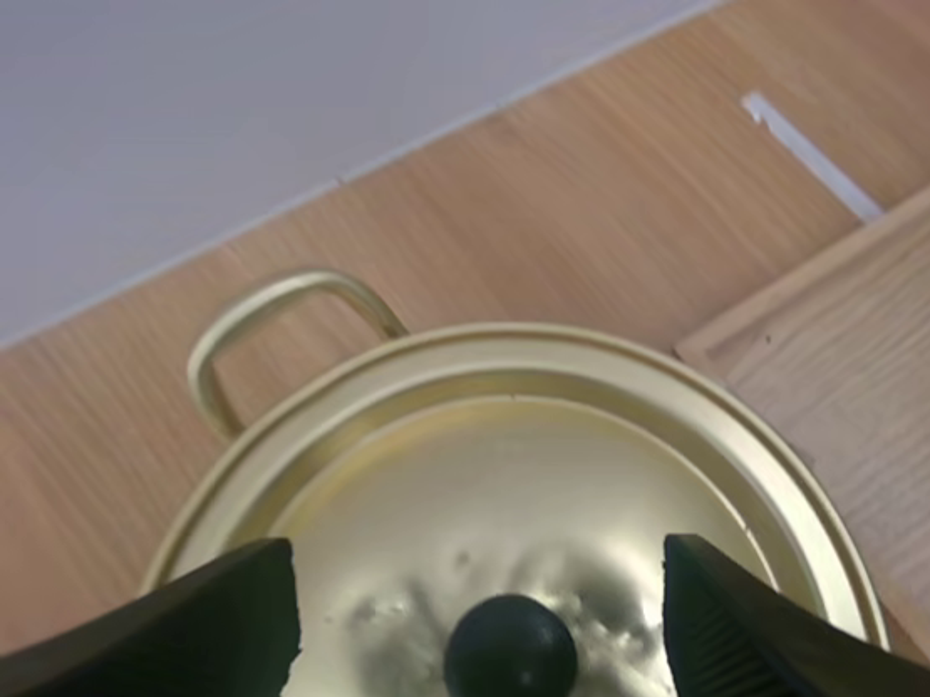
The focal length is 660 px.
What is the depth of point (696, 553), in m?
0.104
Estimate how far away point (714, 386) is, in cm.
17.2
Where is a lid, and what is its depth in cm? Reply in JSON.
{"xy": [505, 443], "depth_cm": 17.0}
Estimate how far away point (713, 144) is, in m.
0.302
